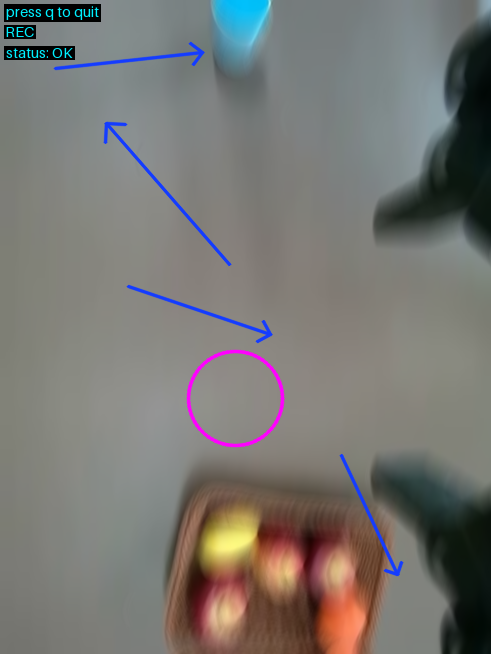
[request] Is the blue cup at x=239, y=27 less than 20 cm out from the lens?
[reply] No.
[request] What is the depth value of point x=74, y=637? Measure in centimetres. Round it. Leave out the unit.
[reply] 53
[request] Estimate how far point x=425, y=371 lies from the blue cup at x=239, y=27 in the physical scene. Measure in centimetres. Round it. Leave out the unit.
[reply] 55
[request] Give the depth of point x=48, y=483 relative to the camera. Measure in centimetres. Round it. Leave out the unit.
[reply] 53
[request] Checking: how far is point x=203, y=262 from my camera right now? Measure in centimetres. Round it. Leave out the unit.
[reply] 57
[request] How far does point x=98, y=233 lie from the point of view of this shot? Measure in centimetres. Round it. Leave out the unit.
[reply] 54
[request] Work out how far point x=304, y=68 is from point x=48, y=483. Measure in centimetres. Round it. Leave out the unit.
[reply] 70
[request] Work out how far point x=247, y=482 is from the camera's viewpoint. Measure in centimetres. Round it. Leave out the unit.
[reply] 58
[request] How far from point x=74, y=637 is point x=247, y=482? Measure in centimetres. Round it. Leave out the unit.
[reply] 31
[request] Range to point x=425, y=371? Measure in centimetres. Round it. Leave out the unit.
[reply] 63
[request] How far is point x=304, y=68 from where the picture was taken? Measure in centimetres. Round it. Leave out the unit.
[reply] 59
